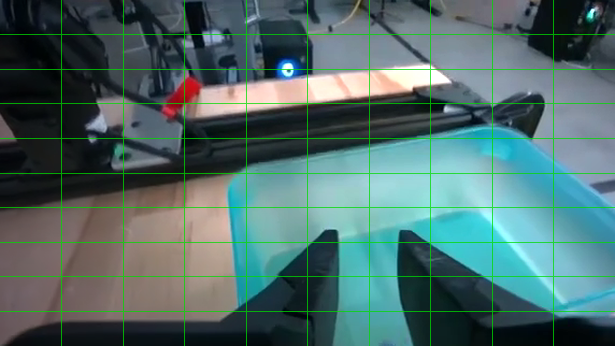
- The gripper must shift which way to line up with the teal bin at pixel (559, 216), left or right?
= right
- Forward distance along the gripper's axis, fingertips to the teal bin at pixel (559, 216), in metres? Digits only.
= 0.094
